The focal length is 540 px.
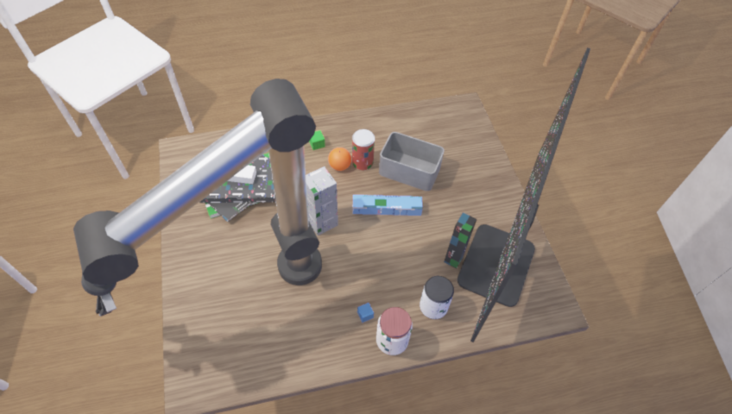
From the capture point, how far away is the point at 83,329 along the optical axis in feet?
6.756

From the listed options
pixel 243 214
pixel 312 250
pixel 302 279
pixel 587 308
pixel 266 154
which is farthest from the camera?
pixel 587 308

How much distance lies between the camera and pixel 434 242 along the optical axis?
1520mm

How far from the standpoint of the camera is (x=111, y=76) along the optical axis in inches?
85.87

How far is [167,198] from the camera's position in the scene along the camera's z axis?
94.1 centimetres

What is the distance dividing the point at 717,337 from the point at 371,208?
60.52 inches

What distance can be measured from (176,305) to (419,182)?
2.497 feet

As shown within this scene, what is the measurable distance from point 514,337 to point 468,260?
0.774 ft

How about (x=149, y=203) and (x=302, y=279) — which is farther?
(x=302, y=279)

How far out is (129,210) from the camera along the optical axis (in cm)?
94.5

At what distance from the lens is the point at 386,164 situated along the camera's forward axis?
1592 mm

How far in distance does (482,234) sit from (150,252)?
1443mm

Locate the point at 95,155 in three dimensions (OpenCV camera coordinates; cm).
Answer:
(-128.1, -24.3, 253.3)

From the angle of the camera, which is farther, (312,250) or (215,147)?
(312,250)

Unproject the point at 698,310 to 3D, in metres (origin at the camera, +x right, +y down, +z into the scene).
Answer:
(1.350, 0.422, 2.170)

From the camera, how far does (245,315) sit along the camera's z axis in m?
1.384

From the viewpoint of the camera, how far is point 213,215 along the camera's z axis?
1.539m

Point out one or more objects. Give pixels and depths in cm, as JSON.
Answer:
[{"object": "can", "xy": [437, 297], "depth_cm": 130.7}, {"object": "jar", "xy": [394, 330], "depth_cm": 124.2}, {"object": "monitor", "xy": [495, 238], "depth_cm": 152.1}]
